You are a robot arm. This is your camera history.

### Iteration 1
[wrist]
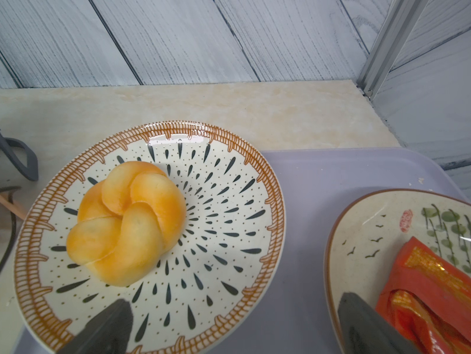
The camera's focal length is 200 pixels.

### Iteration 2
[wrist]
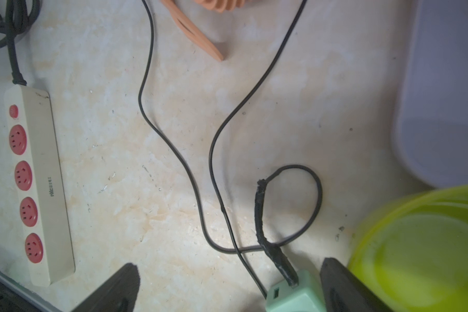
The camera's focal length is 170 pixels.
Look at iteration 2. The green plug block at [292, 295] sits 3 in from the gripper's fingertips.
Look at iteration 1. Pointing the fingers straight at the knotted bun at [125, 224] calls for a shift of 3 in left and 0 in up.
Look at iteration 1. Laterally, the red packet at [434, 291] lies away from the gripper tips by 5 in right.
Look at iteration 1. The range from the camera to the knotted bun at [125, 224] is 6 in.
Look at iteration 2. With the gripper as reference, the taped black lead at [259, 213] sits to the right.
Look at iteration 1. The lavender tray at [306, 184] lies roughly 6 in from the fingertips.
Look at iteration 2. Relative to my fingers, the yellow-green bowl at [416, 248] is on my right.
